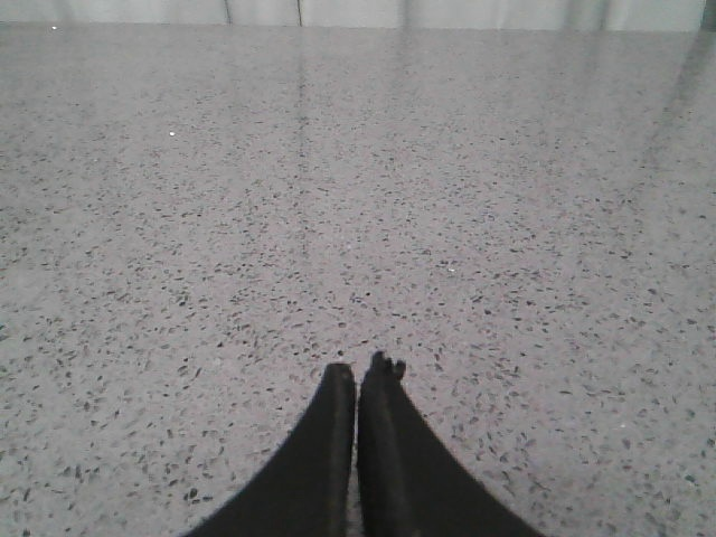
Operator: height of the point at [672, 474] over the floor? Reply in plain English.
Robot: Its height is 0 mm.
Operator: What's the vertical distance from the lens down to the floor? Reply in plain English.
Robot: It's 136 mm up.
